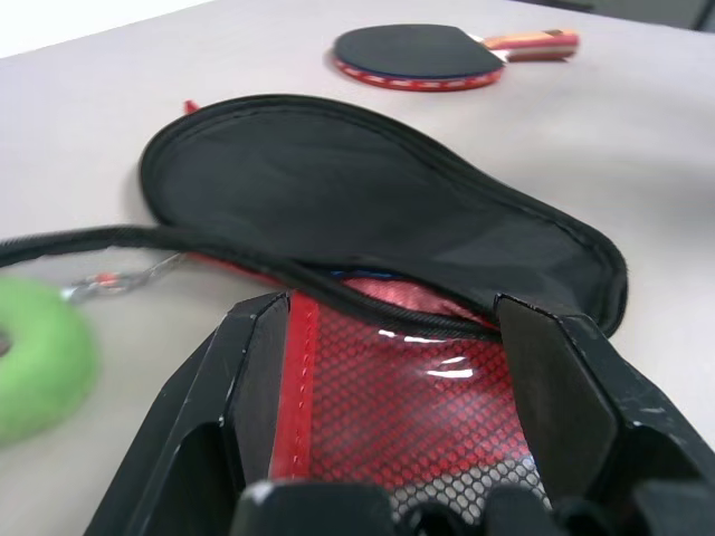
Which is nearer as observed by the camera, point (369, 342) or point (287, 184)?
point (369, 342)

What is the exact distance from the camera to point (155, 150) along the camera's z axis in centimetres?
27.0

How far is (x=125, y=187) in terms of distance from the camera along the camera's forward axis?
267 millimetres

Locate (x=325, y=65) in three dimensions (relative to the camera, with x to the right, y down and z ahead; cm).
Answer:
(-3.1, -20.2, 43.2)

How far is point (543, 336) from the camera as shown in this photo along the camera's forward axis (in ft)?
0.26

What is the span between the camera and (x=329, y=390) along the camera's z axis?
0.14m

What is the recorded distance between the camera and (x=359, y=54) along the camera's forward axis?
0.42 m

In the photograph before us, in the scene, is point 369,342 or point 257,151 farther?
point 257,151

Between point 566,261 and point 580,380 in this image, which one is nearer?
point 580,380

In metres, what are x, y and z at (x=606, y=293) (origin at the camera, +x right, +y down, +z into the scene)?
(0.114, 0.011, 0.199)

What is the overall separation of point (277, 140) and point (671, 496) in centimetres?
27.8

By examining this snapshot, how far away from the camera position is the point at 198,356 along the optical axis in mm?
70

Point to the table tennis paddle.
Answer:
[419, 54]

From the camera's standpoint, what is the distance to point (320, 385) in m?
0.14

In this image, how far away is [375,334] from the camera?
0.16 m

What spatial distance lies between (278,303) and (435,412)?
0.08 meters
